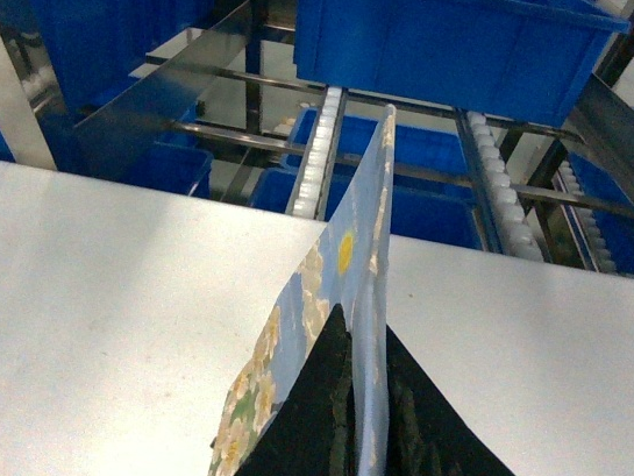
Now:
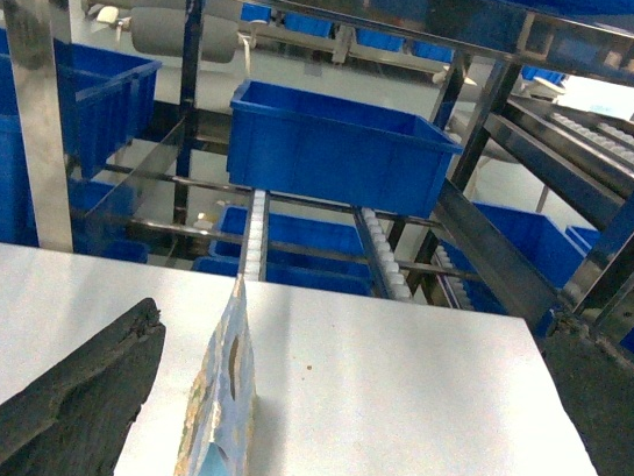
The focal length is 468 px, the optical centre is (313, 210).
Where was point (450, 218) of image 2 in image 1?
[594, 127]
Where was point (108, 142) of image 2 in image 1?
[150, 25]
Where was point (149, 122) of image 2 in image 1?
[211, 5]
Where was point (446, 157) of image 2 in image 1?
[600, 37]
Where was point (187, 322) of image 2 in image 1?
[192, 279]
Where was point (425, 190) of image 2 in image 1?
[561, 87]
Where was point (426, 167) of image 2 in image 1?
[568, 53]
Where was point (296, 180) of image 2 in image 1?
[381, 75]
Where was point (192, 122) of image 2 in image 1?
[261, 6]
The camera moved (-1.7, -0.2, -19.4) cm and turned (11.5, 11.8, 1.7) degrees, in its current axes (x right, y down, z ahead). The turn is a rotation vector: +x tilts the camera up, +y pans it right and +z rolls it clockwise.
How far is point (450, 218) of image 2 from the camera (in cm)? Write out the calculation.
Same point in image 1: (594, 127)
Lens distortion: small
With the camera's turn undone = (594, 127) rotated by (-11.5, -11.8, -1.7) degrees = (472, 219)
Parallax in x = 472 - 450 = 22 px
Pixels from centre = 472 - 313 = 159 px
Depth = (focal length × move right - pixels from centre × move ahead) / parallax = (468 × (-1.7) - 159 × (-19.4)) / 22 = (-795.6 - (-3084.6)) / 22 = 2289 / 22 = 104.0 cm
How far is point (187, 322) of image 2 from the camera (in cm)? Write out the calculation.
Same point in image 1: (192, 279)
Lens distortion: small
With the camera's turn undone = (192, 279) rotated by (-11.5, -11.8, -1.7) degrees = (75, 396)
Parallax in x = 75 - 187 = -112 px
Pixels from centre = 75 - 313 = -238 px
Depth = (focal length × move right - pixels from centre × move ahead) / parallax = (468 × (-1.7) - (-238) × (-19.4)) / (-112) = (-795.6 - 4617.2) / (-112) = -5412.8 / (-112) = 48.3 cm
